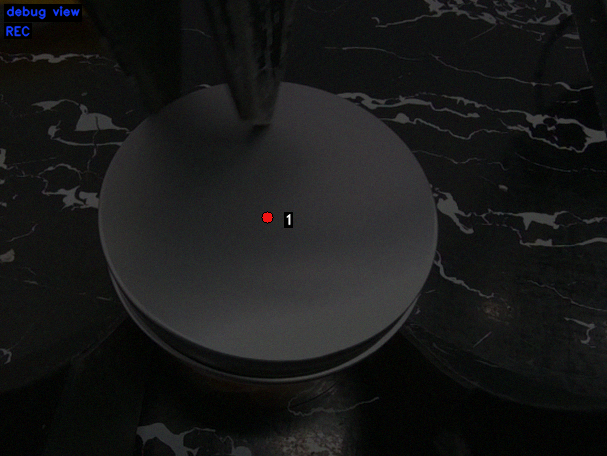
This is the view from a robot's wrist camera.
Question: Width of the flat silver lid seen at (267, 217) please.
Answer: 7.8 cm

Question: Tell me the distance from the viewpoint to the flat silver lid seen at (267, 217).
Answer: The depth is 9.7 cm.

